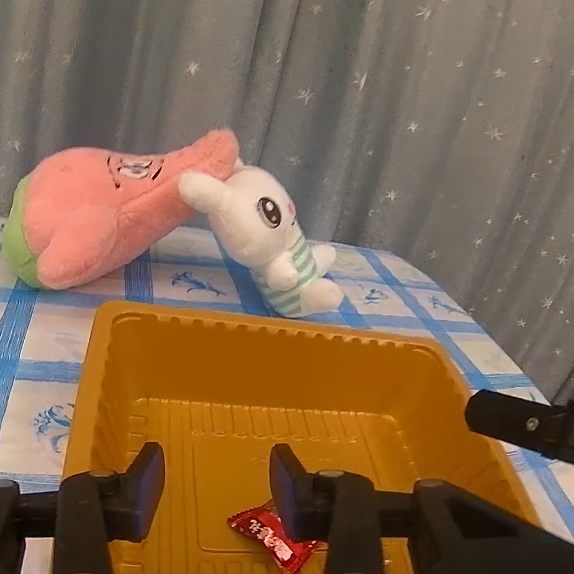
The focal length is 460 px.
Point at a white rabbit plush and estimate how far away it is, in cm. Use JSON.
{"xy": [250, 212], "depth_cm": 39.2}
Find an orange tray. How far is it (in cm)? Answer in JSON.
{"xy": [216, 386], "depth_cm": 33.5}
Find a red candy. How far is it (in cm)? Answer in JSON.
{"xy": [260, 523], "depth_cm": 25.1}
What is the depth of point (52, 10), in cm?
46.3
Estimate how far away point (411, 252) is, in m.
0.80
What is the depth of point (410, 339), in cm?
34.6
